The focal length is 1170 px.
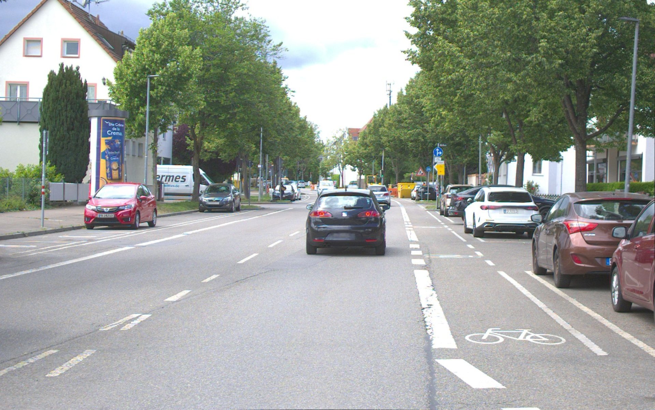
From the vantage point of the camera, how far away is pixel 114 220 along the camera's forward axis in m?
37.6

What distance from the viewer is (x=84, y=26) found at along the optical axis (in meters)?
63.2

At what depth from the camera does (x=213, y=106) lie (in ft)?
180

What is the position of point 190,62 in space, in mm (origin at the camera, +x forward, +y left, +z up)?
(54870, 6311, 6447)

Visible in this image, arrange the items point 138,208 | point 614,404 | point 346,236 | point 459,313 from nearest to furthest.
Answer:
point 614,404
point 459,313
point 346,236
point 138,208

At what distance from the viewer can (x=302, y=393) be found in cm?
865

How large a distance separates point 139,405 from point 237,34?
5564cm

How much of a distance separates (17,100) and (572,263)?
5080cm

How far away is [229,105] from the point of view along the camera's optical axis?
215 feet

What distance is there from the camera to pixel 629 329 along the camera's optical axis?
12.9 metres

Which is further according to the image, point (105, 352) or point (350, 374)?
point (105, 352)

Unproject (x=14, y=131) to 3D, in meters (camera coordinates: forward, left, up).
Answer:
(60.01, 15.94, 3.54)

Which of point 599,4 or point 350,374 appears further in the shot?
point 599,4

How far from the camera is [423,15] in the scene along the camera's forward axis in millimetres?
34552

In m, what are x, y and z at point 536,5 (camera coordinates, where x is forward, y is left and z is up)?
(31.39, -5.66, 5.21)

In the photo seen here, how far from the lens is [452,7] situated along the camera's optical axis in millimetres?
34958

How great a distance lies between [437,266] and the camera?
74.5 ft

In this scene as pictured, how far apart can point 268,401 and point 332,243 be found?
16.2 meters

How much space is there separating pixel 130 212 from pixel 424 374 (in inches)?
1131

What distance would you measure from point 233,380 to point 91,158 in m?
47.3

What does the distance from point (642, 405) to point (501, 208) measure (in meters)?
24.9

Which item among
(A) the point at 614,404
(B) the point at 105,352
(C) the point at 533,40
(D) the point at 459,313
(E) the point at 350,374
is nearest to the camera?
(A) the point at 614,404

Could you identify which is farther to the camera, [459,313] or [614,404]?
[459,313]
